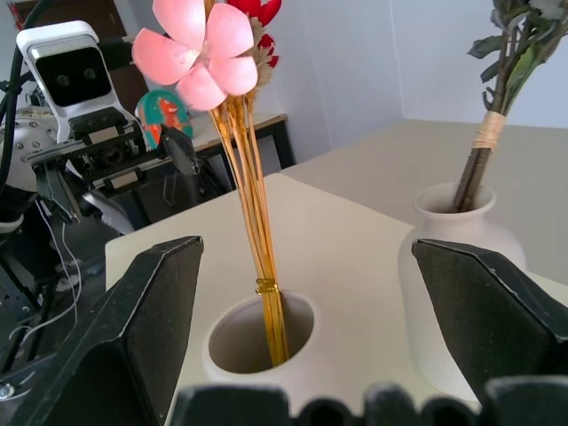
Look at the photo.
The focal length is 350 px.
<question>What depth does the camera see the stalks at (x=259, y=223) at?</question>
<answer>about 192 millimeters</answer>
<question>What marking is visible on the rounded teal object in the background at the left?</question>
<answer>Orange-red patches</answer>
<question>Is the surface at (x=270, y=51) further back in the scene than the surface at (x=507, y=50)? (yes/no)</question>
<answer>no</answer>
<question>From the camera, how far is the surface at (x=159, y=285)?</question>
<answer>about 69 millimeters</answer>
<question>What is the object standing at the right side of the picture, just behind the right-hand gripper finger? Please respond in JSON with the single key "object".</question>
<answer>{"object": "vase"}</answer>
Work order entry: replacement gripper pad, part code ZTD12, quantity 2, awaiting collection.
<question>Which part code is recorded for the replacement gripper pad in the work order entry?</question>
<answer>ZTD12</answer>
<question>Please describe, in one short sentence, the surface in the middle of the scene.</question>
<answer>It is a plain, pale cream tabletop.</answer>
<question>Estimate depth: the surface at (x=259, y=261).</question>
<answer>about 197 millimeters</answer>
